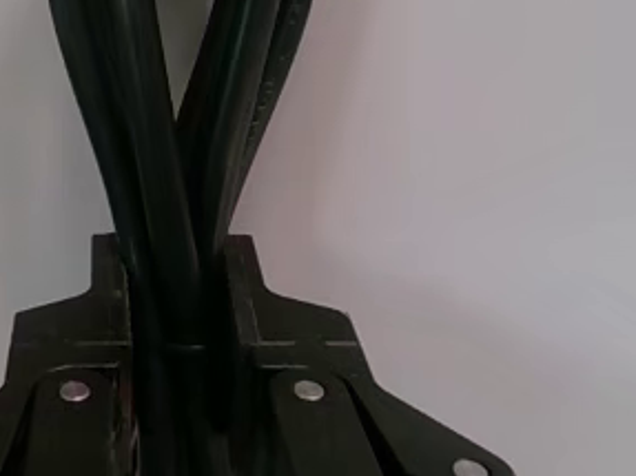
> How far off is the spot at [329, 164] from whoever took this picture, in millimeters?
The camera is 182 mm from the spot at [329, 164].
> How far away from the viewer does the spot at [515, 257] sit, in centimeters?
Around 17.8 cm.
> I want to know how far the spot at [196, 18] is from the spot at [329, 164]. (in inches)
That's roughly 1.5 in.
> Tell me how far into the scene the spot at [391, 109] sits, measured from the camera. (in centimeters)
It's 17.7 cm away.
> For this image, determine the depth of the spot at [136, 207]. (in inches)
Somewhere near 5.7 in.
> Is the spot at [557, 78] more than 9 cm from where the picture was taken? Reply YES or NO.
YES
